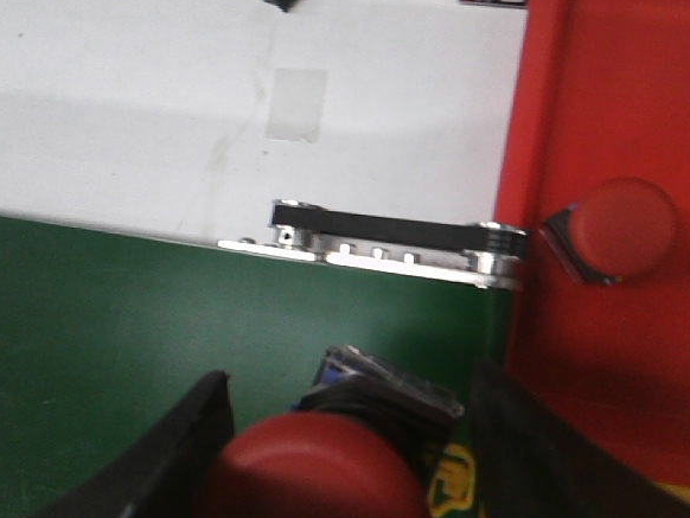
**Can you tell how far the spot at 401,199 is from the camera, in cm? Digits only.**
31.2

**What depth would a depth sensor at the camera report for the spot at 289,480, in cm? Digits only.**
8.2

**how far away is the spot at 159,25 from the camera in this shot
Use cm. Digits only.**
34.5

